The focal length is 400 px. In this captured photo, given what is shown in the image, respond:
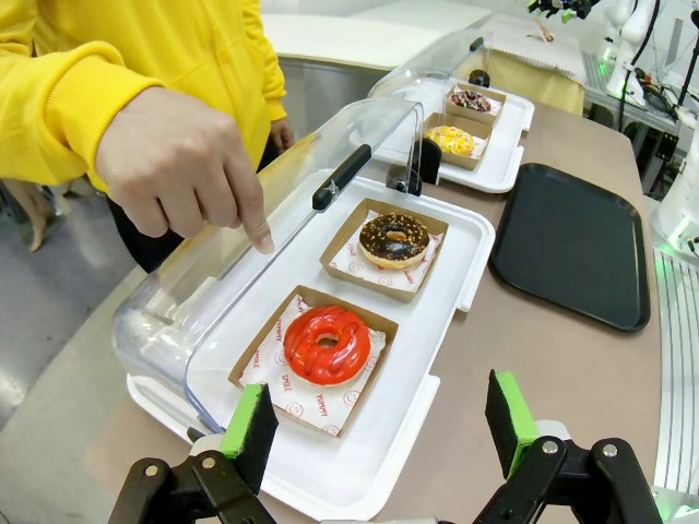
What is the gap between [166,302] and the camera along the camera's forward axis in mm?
268

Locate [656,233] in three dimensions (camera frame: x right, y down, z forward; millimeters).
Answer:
(769, -87, 776)

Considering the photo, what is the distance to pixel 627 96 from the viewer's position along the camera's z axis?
57.84 inches

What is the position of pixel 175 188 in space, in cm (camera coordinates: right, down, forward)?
(-9.9, -4.6, 20.9)

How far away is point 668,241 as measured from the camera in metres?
0.746

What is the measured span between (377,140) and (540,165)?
0.467 metres

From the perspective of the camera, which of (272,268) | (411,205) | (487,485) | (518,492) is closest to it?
(518,492)

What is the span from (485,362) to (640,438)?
22.8 centimetres

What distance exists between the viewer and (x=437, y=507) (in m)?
0.325

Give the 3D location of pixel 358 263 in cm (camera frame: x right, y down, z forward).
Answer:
(1.3, -0.6, 52.7)

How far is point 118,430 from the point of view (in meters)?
0.365

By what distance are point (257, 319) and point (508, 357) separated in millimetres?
305

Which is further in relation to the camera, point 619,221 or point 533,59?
point 533,59

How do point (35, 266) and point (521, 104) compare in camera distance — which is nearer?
point (521, 104)

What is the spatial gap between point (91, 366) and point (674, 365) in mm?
1903

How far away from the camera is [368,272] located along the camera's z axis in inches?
20.38

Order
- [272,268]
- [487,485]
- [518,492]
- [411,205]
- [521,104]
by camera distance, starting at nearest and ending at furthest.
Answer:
1. [518,492]
2. [487,485]
3. [272,268]
4. [411,205]
5. [521,104]

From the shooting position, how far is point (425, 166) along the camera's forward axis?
2.049 feet

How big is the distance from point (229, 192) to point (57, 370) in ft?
5.650

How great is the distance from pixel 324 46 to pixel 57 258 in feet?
5.932

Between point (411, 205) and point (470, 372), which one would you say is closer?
point (470, 372)

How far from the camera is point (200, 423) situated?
1.204 feet

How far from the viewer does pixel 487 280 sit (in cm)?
51.5
